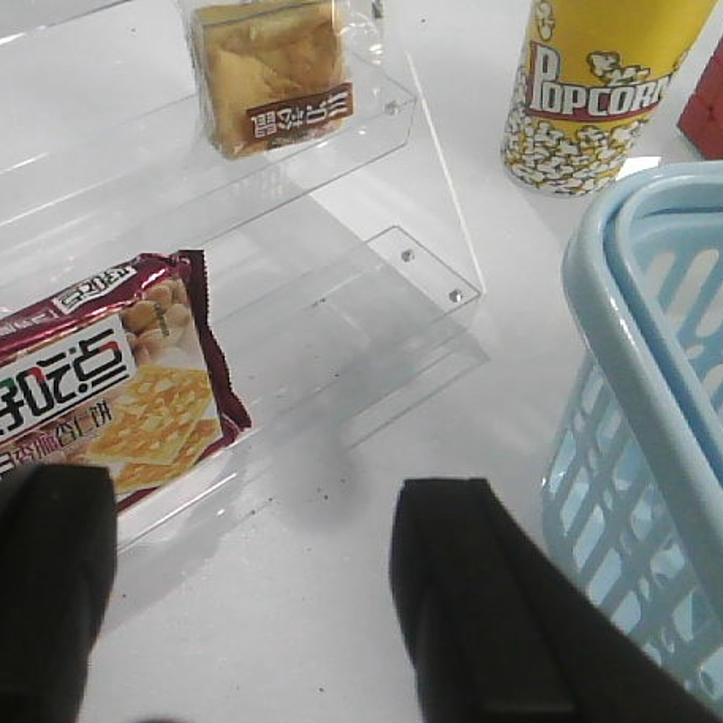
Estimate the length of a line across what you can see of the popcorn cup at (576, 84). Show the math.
Real span ≈ 9.3 cm
Edges: (517, 71), (658, 102)
Span in pixels = sqrt((658 - 517)^2 + (102 - 71)^2) = 144 px
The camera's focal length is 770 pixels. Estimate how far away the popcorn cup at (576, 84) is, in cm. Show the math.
Depth = focal length * real span / span in pixels = 770 * 9.3 / 144 = 49.7 cm
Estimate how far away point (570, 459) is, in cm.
36.1
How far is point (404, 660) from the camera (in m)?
0.369
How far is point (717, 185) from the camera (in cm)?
30.2
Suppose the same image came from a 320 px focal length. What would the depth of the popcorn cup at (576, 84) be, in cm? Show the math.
Depth = focal length * real span / span in pixels = 320 * 9.3 / 144 = 20.7 cm
